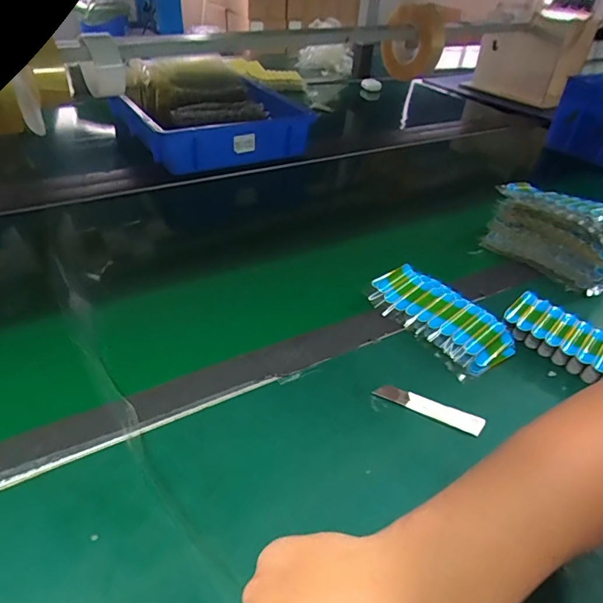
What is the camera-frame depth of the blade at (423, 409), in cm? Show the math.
Edges: (379, 387), (483, 429)
Real size across the view ≈ 10.5 cm
Size in the image = √((483 − 379)² + (429 − 387)²) = 112 px
Focal length ≈ 450 px
Depth = focal length × real size / size in the image = 450 × 10.5 / 112 = 42.2 cm
